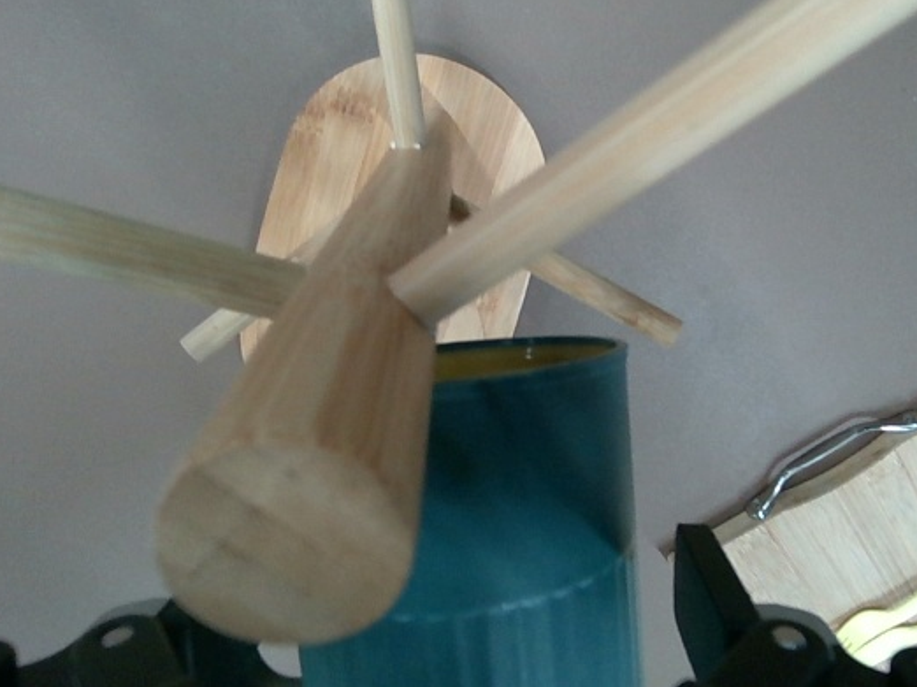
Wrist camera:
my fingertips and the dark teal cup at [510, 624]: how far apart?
4.7 centimetres
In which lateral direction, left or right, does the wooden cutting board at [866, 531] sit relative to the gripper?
Right
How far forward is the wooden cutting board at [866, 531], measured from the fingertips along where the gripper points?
25.3 centimetres
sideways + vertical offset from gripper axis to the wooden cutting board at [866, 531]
Right: 22.9 centimetres and down: 10.2 centimetres
